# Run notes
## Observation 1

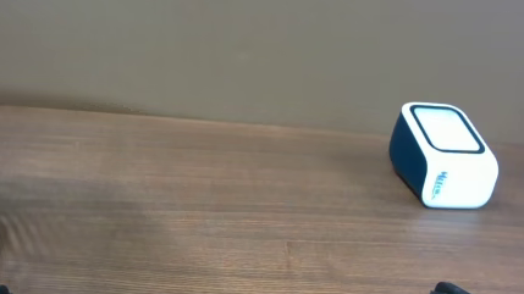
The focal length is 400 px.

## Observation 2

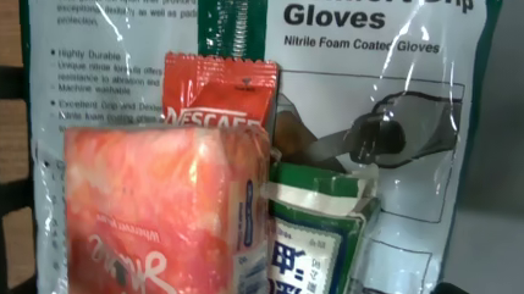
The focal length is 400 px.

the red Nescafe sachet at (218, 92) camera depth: 11.8cm.
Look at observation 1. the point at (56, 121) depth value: 55.1cm.
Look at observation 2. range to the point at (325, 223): 9.7cm.
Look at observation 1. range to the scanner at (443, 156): 46.6cm.
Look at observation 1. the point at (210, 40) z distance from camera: 57.7cm.
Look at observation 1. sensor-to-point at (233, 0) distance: 55.5cm.
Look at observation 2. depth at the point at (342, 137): 11.6cm.
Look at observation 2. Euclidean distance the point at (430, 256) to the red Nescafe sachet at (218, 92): 8.0cm.
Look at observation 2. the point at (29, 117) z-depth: 12.7cm.
